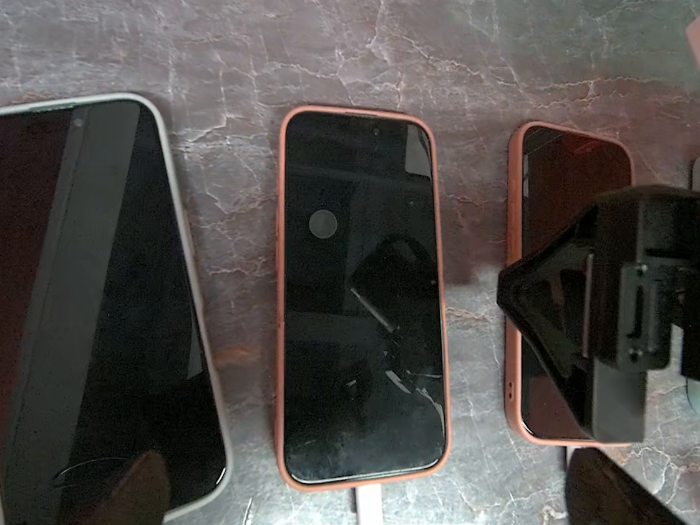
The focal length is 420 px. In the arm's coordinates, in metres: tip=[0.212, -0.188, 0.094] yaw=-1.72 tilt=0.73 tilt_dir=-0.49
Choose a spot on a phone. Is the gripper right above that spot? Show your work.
Phone: pixel (360, 368)
Where the gripper would land: (309, 407)
Error right in the picture ≈ 0.021 m
Error up in the picture ≈ 0.014 m
Picture right, in the arm's axes = (cos(yaw), sin(yaw)) = (cos(-1.72), sin(-1.72)) = (-0.149, -0.989)
Picture up, in the arm's axes = (-sin(yaw), cos(yaw)) = (0.989, -0.149)
Move = error right × picture right + error up × picture up = 0.021 × (-0.149, -0.989) + 0.014 × (0.989, -0.149) = (0.011, -0.023) m
Target = tip + move = (0.212, -0.188) + (0.011, -0.023) = (0.223, -0.211) m
Distance to move = √(0.011² + (-0.023)²) = 0.025 m
Lined up (within 0.02 m)? 0.025 ≥ 0.02, so no
